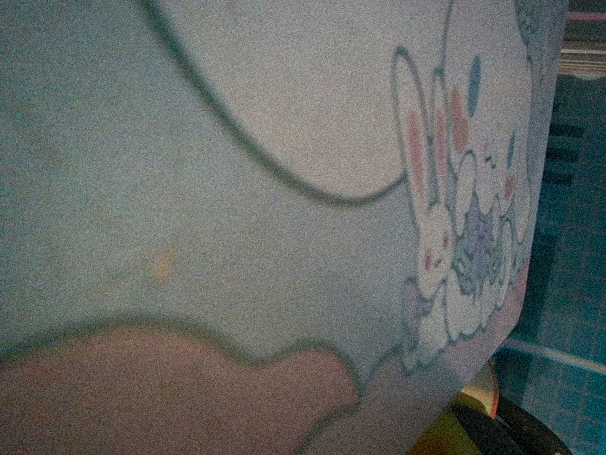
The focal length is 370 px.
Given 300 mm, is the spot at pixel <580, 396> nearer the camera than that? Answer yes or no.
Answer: no
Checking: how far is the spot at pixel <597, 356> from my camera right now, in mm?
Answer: 575
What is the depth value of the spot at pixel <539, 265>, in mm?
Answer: 617
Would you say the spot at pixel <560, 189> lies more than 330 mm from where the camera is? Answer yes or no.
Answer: yes
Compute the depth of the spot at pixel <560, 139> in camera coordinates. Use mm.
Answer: 632
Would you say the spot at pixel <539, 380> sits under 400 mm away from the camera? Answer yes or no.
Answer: no
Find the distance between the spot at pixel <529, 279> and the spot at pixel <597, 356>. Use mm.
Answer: 149
